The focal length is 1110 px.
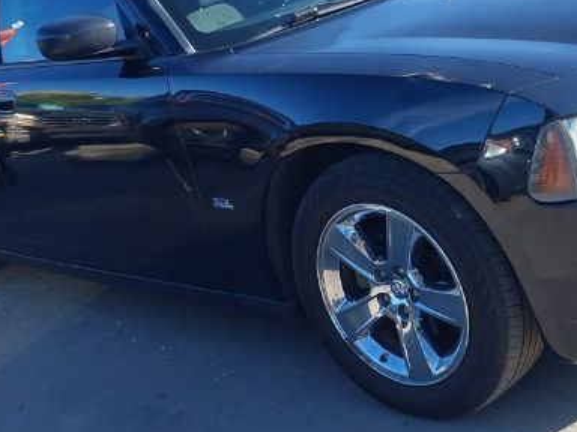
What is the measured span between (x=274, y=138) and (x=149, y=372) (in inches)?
53.4

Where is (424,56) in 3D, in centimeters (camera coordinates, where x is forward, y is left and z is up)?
(311, -38, 45)

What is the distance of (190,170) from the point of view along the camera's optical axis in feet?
12.3

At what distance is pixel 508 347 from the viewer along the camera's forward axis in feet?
10.00

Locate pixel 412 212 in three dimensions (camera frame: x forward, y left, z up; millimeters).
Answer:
(3088, -347, 11)

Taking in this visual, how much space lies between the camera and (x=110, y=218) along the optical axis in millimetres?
4246

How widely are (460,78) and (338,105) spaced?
0.39 meters

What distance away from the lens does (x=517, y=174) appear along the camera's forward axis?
282cm

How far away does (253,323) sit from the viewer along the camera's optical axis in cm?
455

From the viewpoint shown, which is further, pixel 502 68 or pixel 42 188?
pixel 42 188

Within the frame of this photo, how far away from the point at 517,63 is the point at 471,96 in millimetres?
170

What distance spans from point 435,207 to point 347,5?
109cm

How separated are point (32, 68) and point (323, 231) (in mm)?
1639

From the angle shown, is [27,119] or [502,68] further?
[27,119]

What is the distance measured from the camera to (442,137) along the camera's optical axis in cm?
293

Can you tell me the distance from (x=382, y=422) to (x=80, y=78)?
1.69m

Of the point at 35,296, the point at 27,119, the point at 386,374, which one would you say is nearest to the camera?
the point at 386,374

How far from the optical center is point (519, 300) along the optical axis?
2987 mm

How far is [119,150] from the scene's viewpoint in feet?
13.2

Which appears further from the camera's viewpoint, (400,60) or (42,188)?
(42,188)

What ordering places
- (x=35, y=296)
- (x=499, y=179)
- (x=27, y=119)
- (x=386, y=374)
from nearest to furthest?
1. (x=499, y=179)
2. (x=386, y=374)
3. (x=27, y=119)
4. (x=35, y=296)

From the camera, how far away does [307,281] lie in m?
3.55

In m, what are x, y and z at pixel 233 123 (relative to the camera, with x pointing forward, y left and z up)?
(3.53, 0.17, 0.29)
